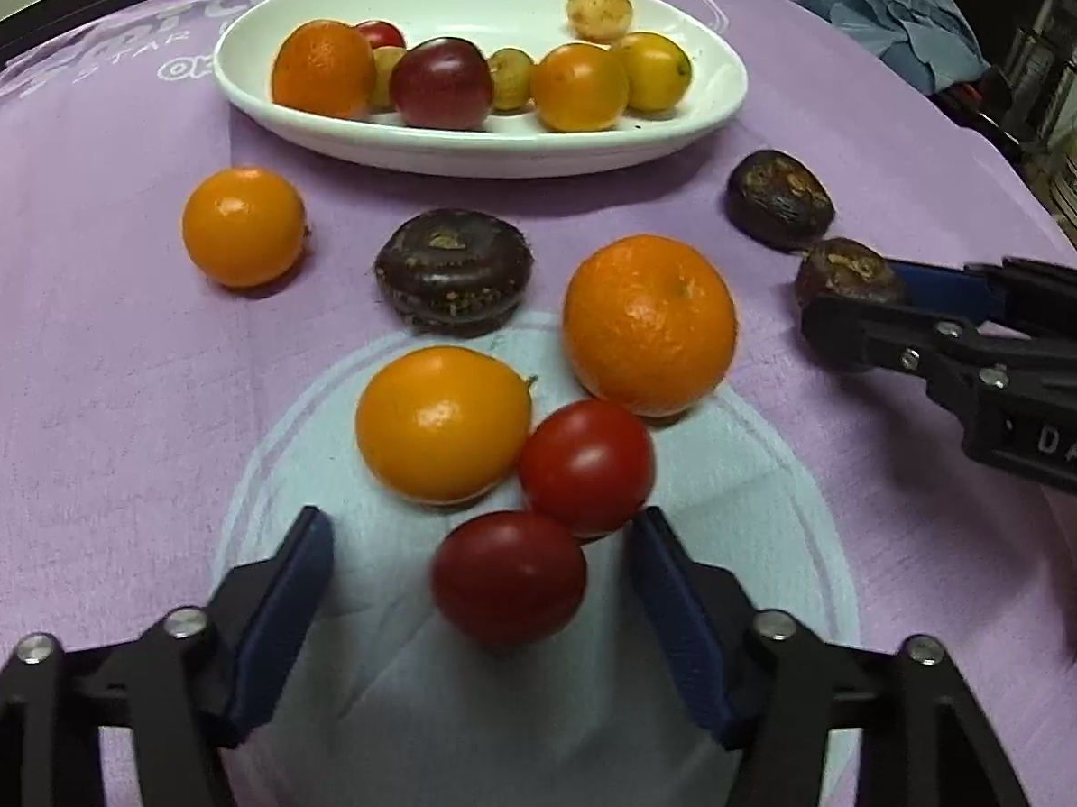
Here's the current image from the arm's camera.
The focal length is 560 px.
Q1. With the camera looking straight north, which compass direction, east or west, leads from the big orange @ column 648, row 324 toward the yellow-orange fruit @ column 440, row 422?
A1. west

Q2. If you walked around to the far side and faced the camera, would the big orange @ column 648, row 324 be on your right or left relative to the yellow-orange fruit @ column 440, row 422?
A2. left

